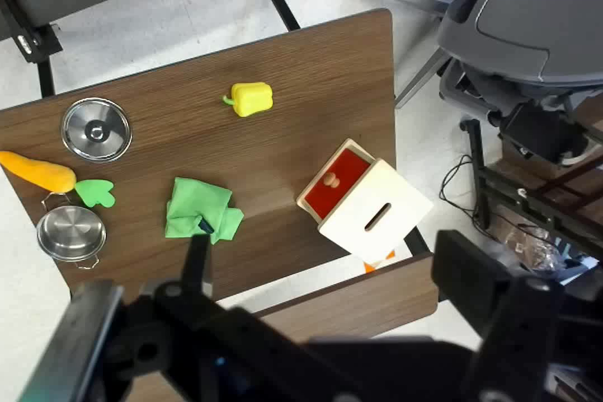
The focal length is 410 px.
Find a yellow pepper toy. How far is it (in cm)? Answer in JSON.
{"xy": [252, 99], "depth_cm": 59.3}
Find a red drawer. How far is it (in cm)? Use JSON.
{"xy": [344, 186], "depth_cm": 66.3}
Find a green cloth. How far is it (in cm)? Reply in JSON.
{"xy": [199, 206], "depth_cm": 64.4}
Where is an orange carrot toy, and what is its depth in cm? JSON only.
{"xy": [37, 171], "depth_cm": 57.3}
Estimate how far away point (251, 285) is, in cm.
78.1
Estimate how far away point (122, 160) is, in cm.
61.9
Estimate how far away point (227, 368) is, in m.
0.10
